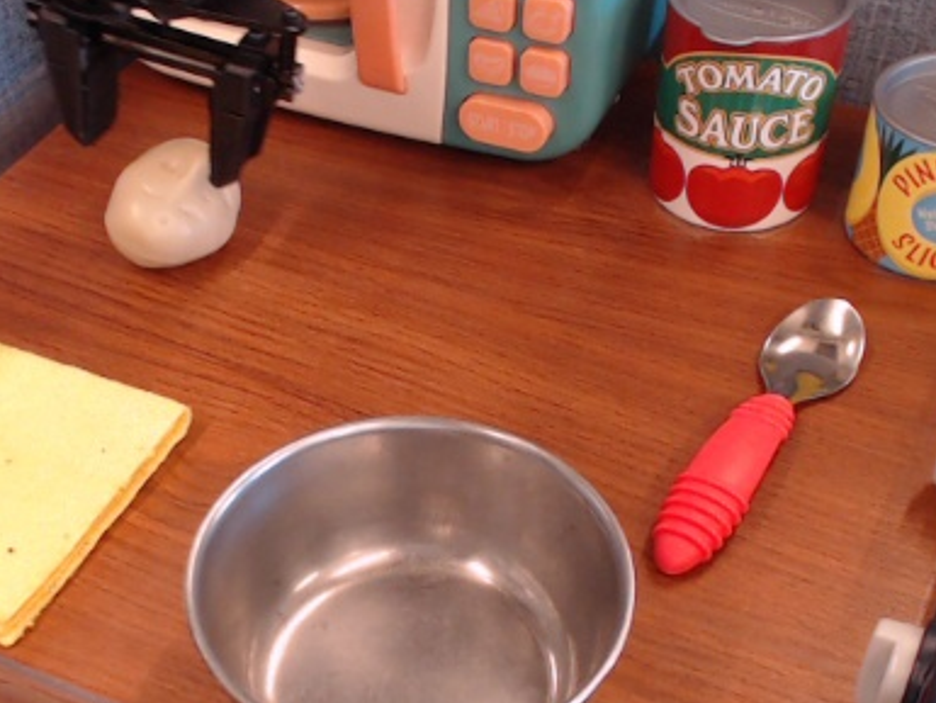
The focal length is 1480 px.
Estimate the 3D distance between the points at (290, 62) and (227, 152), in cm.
4.0
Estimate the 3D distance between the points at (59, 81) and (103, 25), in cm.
2.7
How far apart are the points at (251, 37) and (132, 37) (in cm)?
4.4
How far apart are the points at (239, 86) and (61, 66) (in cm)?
6.9
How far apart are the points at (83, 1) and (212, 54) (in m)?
0.052
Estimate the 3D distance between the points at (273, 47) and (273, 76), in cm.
1.1
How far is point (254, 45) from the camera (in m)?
0.499
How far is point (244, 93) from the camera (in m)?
0.502
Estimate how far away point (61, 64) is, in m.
0.519
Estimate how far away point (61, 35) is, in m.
0.511
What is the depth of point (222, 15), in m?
0.491
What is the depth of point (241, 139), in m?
0.516
